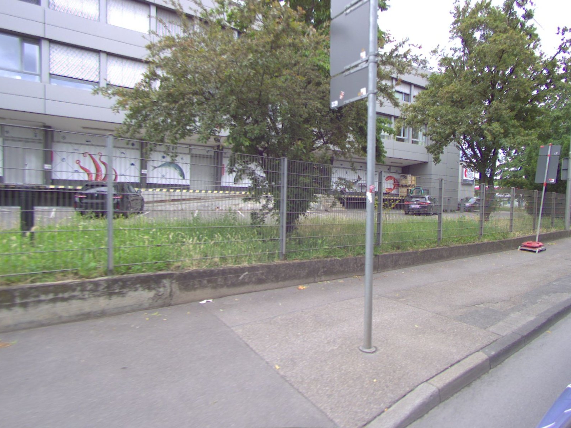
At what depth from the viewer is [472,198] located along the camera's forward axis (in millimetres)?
9685

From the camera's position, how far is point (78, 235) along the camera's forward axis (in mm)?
4829

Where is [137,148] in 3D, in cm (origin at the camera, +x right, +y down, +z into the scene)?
(-922, -394, 2227)

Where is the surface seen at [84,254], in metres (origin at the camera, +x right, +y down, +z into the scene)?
(-2.22, 0.43, 3.99)

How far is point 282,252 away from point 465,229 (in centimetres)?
726

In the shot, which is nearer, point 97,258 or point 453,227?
point 97,258

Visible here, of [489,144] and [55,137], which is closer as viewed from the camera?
[489,144]

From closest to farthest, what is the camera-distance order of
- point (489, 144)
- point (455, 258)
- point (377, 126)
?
1. point (377, 126)
2. point (455, 258)
3. point (489, 144)

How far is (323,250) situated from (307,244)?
15.3 inches

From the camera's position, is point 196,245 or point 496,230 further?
point 496,230

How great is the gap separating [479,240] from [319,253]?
625 cm

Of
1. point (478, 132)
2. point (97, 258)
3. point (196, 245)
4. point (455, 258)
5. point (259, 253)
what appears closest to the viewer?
point (97, 258)

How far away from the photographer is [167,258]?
4.77 m

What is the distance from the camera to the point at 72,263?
13.6ft

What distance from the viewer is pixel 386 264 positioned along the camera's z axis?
7048mm

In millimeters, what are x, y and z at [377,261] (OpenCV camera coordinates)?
(1785, 890, 6865)

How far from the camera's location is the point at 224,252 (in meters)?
5.15

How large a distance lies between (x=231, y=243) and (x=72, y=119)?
1690 centimetres

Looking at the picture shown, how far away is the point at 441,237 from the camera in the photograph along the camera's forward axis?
8.74m

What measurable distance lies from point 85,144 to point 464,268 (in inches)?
823

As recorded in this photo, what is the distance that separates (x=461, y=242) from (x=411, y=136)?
80.4 feet

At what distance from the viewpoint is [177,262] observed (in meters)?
4.91

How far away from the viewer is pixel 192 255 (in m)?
5.15
